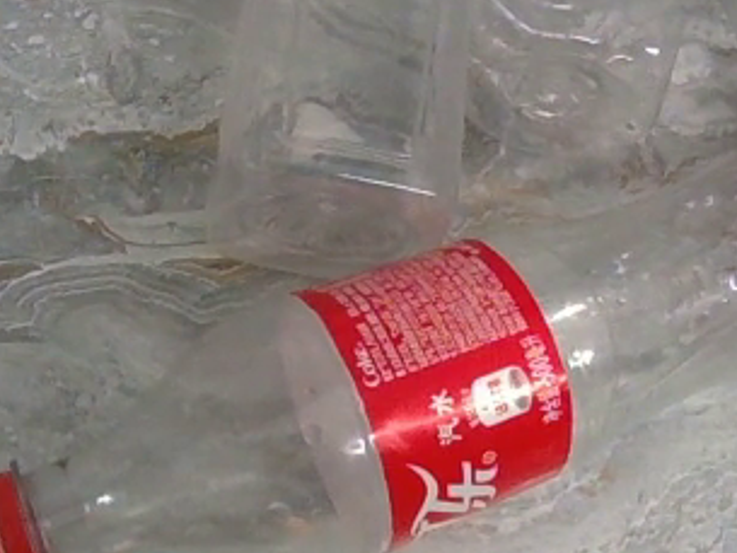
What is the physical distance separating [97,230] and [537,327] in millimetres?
121

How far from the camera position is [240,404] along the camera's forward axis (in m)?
0.195

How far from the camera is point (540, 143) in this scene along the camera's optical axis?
293mm

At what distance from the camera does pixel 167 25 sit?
0.919 ft

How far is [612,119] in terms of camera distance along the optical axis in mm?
275

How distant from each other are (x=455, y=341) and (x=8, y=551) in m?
0.095

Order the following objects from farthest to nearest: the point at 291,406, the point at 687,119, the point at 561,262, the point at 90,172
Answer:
1. the point at 687,119
2. the point at 90,172
3. the point at 561,262
4. the point at 291,406

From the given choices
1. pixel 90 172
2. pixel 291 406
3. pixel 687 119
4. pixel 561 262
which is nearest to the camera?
pixel 291 406

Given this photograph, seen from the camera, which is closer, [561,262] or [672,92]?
[561,262]

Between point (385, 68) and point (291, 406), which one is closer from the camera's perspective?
point (291, 406)

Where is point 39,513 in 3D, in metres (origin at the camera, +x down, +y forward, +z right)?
(0.046, 0.190, -0.063)

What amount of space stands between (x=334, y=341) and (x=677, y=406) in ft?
0.417

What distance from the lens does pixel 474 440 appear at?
19.5 cm

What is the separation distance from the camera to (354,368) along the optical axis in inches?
7.53

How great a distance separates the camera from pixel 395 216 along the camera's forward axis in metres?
0.222

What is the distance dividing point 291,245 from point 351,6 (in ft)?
0.201

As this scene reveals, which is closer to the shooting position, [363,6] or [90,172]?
[363,6]

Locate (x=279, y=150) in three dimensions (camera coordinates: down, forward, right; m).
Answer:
(-0.028, 0.214, -0.020)

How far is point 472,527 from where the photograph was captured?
0.247 metres

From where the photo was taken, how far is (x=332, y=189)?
21.6 centimetres

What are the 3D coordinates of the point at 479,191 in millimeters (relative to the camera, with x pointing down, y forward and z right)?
(-25, 283, 34)

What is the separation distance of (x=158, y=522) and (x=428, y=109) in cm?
11.0

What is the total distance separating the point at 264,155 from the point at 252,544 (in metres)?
0.084
